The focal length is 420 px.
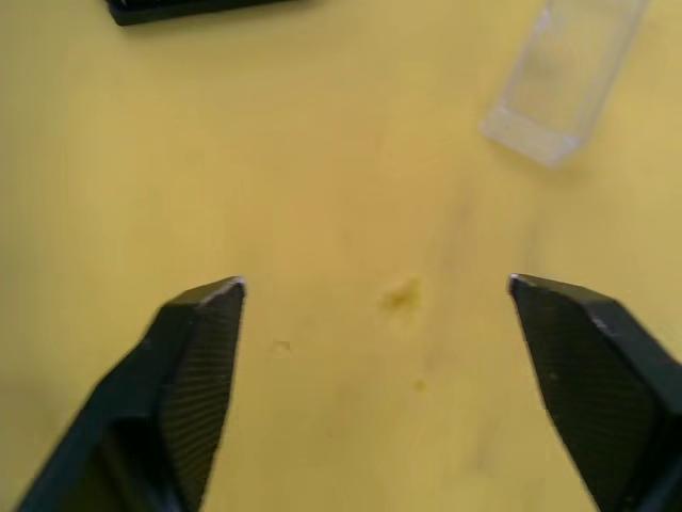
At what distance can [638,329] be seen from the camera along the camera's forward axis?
0.069 m

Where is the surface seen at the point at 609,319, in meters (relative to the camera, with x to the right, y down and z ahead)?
(0.047, 0.011, 0.071)

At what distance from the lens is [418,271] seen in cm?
16.6

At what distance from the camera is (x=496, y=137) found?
18.4cm

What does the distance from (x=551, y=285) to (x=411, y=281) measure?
7.5 centimetres

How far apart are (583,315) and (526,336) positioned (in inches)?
1.05

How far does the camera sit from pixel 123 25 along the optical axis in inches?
7.20

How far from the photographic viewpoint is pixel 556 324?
0.083 meters

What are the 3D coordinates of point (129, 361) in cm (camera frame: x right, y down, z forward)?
(-3.2, 1.6, 6.3)

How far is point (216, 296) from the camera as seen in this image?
0.085 m

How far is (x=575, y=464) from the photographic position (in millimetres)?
76

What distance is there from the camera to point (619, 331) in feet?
0.225

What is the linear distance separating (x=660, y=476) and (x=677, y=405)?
11 millimetres

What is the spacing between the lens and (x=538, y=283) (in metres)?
0.095

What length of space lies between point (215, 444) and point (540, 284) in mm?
77

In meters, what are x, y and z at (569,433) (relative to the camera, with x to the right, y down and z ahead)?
(0.044, 0.034, 0.078)
